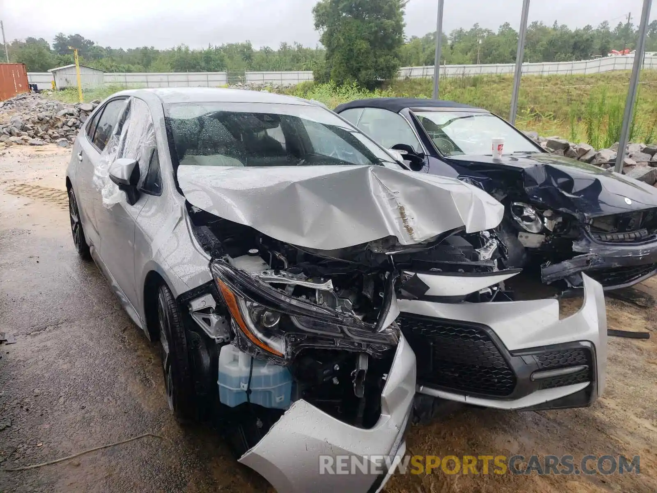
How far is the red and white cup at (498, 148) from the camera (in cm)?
437.1
